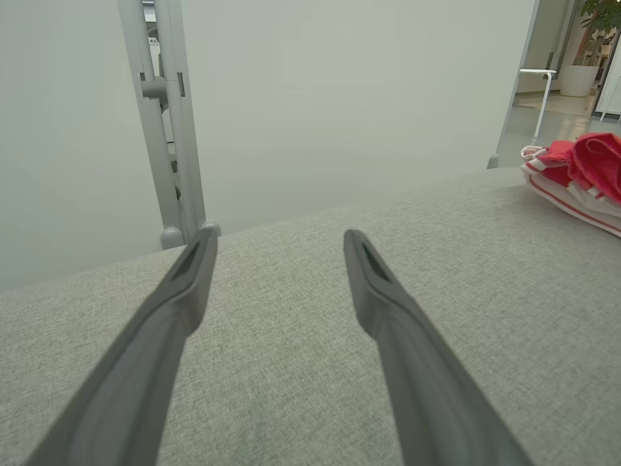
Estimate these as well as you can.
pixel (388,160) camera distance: 0.775 m
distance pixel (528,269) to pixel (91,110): 0.545 m
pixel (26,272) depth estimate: 0.447 m
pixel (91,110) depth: 0.414 m
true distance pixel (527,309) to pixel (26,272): 0.635 m
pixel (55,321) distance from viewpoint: 0.179 m
